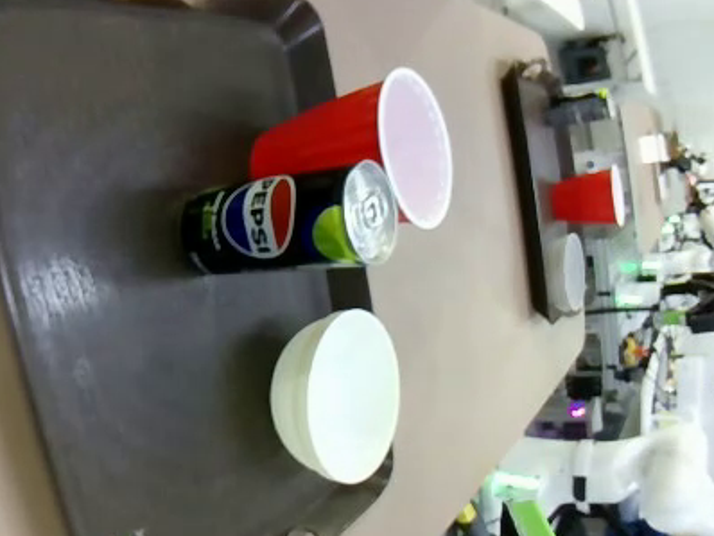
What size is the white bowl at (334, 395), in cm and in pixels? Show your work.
Actual span ~ 10.4 cm
Edge pixels: (334, 312), (334, 481)
Apparent span = 481 - 312 = 169 px
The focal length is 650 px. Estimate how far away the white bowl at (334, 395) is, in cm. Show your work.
Depth = focal length * actual span / apparent span = 650 * 10.4 / 169 = 40.0 cm
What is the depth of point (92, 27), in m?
0.324
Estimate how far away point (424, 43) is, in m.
0.668
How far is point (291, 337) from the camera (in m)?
0.446
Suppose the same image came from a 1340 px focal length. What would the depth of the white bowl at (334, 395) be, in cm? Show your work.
Depth = focal length * actual span / apparent span = 1340 * 10.4 / 169 = 82.5 cm
